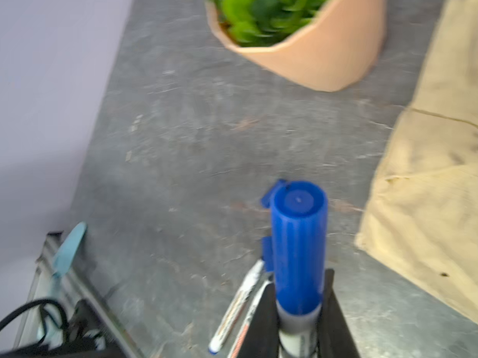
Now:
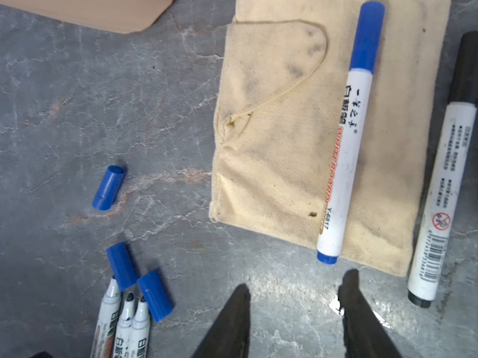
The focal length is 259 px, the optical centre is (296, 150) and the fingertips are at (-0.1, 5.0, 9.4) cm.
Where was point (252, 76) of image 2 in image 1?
[418, 152]
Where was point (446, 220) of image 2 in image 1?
out of view
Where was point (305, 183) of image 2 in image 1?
[444, 246]
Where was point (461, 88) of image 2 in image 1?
out of view
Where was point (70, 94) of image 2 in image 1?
[258, 117]
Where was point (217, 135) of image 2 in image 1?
[375, 185]
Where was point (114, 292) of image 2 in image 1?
[259, 270]
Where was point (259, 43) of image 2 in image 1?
[429, 129]
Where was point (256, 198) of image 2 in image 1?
[398, 243]
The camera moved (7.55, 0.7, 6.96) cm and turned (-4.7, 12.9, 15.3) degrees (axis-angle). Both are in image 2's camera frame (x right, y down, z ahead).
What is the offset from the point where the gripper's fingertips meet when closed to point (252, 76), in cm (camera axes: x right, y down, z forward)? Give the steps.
Match in image 1: (418, 152)
Lens distortion: small
With the camera's turn undone = (418, 152) rotated by (4.7, -12.9, -15.3) degrees = (348, 109)
Disparity in x = 348 - 252 = 96 px
Pixels from centre = 348 - 296 = 52 px
Depth = (focal length * move right - pixels from centre * move ahead) / disparity = (259 * 7.55 - 52 * 6.96) / 96 = (1955.45 - 361.92) / 96 = 1593.53 / 96 = 16.6 cm
Right of the camera ≈ -2.8 cm
Down from the camera ≈ -4.5 cm
Offset = (right, down, depth) - fingertips = (-2.8, -4.5, 16.6) - (-0.1, 5.0, 9.4) = (-2.7, -9.5, 7.2) cm
Would the fingertips close on that exact spot? no
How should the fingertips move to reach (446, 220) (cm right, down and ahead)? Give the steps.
Match in image 1: out of view, so can't triangulate
Depth by eye ≈ 13.3 cm
Right of the camera ≈ 7.7 cm
Down from the camera ≈ 3.4 cm
Offset = (right, down, depth) - fingertips = (7.7, 3.4, 13.3) - (-0.1, 5.0, 9.4) = (7.8, -1.6, 3.9) cm
Would the fingertips close on that exact spot? no
